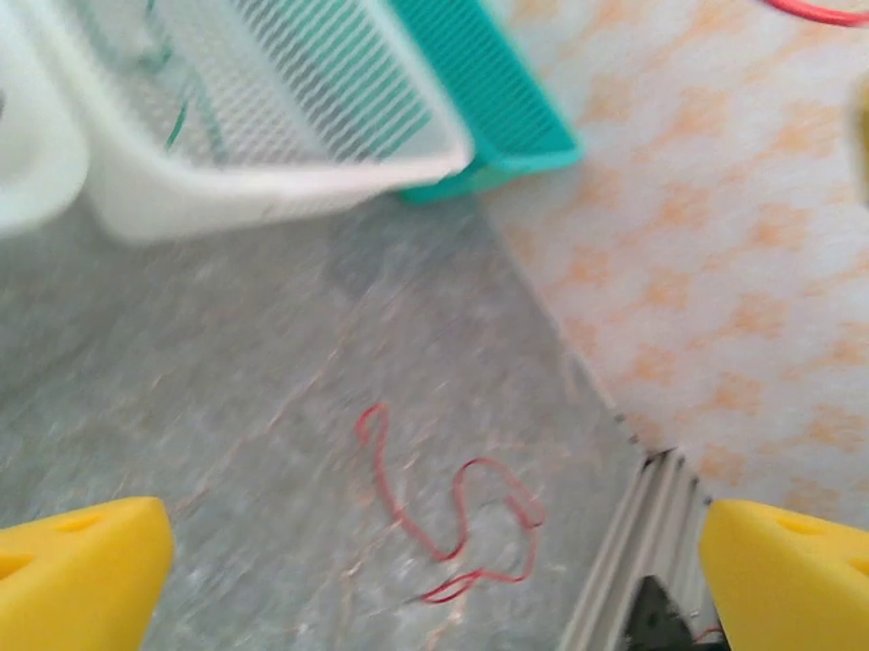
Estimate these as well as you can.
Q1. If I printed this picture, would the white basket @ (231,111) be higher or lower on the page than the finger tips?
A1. higher

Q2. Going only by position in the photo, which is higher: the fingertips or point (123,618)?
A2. the fingertips

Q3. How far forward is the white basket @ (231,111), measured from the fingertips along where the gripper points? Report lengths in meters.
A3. 0.343 m

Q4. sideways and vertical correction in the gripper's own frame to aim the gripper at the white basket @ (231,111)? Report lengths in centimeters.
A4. left by 14.9 cm; up by 4.5 cm

